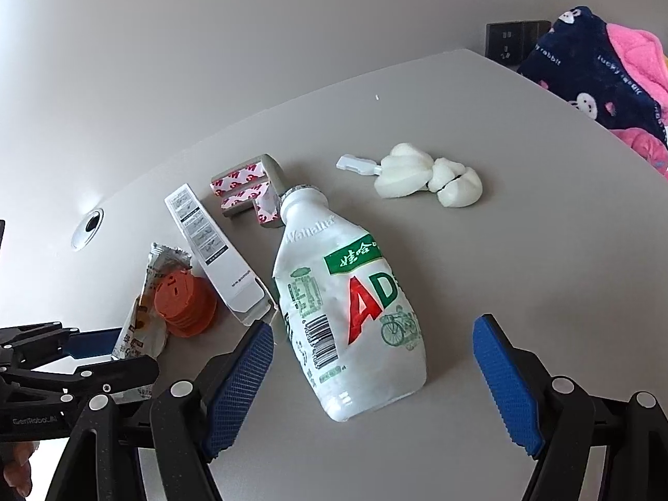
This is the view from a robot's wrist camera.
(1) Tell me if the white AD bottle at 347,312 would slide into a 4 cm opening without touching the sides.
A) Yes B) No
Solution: B
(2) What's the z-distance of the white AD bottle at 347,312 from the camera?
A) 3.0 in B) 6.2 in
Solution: B
